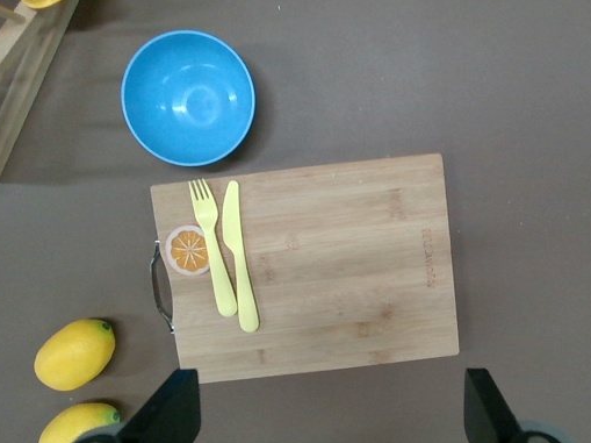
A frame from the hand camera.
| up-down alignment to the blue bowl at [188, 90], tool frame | 162 millimetres up. |
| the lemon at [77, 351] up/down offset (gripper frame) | 119 millimetres down. |
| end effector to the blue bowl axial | 337 millimetres. |
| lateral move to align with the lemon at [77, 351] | 296 millimetres to the left. |
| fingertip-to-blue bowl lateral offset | 178 millimetres to the left. |
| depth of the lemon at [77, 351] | 480 millimetres. |
